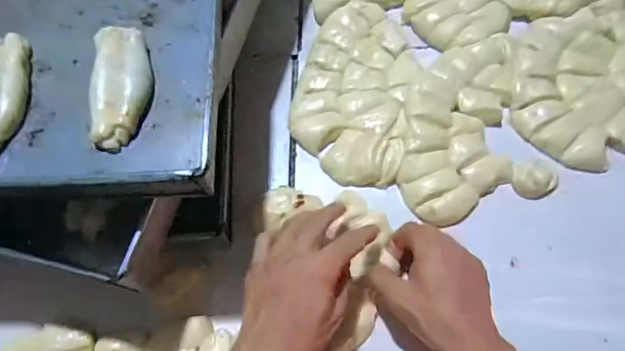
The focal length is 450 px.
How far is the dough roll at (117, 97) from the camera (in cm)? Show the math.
Endpoints: (127, 26), (114, 153)
True span ≈ 10.3 cm
Span in pixels = √((127 - 114)² + (153 - 26)²) = 128 px
Depth = focal length × true span / span in pixels = 450 × 10.3 / 128 = 36.2 cm
